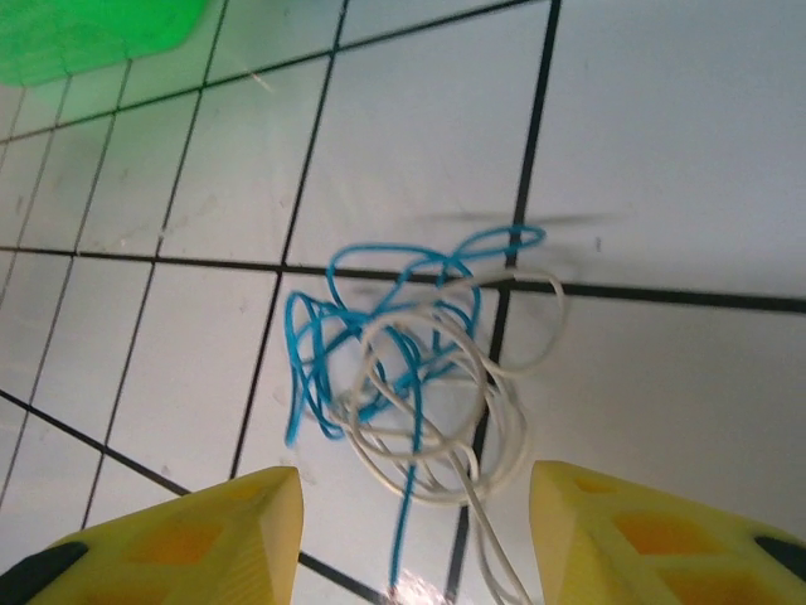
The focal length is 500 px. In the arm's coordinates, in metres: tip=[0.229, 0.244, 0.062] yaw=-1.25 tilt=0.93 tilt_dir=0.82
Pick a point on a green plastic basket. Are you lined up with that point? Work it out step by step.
Green plastic basket: pixel (52, 38)
Spot straight below the gripper: (517, 484)
Gap right in the picture ≈ -0.253 m
Gap up in the picture ≈ 0.259 m
Picture right, in the arm's axes = (cos(yaw), sin(yaw)) = (cos(-1.25), sin(-1.25)) = (0.315, -0.949)
Picture up, in the arm's axes = (-sin(yaw), cos(yaw)) = (0.949, 0.315)
Move = gap right × picture right + gap up × picture up = -0.253 × (0.315, -0.949) + 0.259 × (0.949, 0.315) = (0.166, 0.322) m
Goal = tip + move = (0.229, 0.244) + (0.166, 0.322) = (0.395, 0.566) m
Length of the move = √(0.166² + 0.322²) = 0.362 m
Lined up (within 0.02 m)? 0.362 ≥ 0.02, so no
